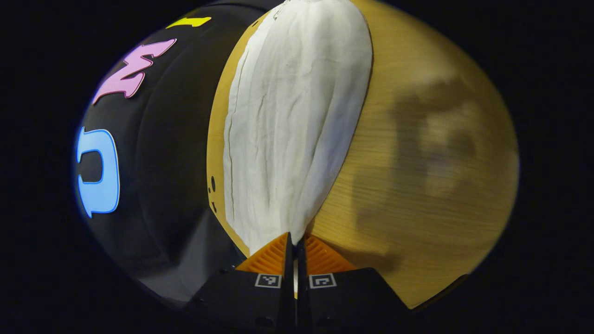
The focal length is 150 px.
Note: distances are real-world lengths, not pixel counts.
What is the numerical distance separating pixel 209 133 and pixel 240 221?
0.41 metres

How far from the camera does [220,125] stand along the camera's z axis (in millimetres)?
358

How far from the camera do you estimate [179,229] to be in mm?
405

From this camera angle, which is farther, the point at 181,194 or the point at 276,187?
the point at 181,194

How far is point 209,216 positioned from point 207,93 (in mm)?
589

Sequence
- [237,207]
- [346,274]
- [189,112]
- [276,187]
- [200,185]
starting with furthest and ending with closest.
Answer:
[200,185] → [189,112] → [237,207] → [276,187] → [346,274]

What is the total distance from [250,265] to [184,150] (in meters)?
0.53

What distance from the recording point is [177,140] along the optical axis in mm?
388

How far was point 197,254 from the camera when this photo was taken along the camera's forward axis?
41.2 centimetres

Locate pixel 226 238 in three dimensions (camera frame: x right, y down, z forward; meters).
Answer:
(-0.312, 0.348, 0.542)

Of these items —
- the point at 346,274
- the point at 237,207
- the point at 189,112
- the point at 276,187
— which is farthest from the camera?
the point at 189,112

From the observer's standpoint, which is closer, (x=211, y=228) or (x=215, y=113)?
(x=215, y=113)

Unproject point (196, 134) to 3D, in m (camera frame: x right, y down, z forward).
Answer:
(-0.379, -0.153, 0.455)

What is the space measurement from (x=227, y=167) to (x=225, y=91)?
274 mm

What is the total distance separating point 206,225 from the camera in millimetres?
517

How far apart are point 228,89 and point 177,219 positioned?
0.55 meters

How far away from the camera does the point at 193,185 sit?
18.92 inches

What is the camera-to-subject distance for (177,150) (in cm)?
39.8

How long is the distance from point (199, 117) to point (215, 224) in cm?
51.1

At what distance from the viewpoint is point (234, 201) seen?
10.89 inches

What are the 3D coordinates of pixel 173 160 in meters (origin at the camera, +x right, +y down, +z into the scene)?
(-0.433, -0.038, 0.387)

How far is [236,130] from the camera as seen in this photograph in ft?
0.79
